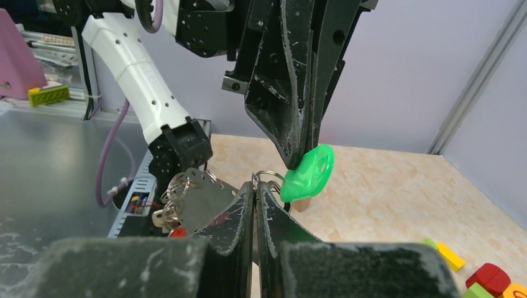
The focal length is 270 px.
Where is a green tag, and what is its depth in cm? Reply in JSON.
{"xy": [306, 179], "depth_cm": 12.0}
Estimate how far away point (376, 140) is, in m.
0.844
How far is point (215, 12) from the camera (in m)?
0.252
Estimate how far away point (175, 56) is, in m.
0.653
